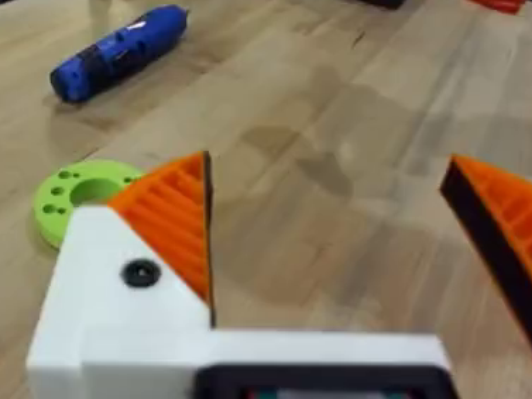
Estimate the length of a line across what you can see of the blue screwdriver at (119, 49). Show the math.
Real size ≈ 4.6 cm
Edge pixels: (110, 34), (133, 73)
Apparent size = √((133 - 110)² + (73 - 34)²) = 45 px
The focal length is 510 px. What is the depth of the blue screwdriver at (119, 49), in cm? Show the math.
Distance = focal length · real size / apparent size = 510 · 4.6 / 45 = 52.1 cm
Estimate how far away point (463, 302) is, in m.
0.356
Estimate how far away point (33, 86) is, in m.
0.539
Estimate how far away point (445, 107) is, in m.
0.559
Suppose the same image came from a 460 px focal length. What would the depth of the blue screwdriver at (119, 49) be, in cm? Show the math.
Distance = focal length · real size / apparent size = 460 · 4.6 / 45 = 47.0 cm
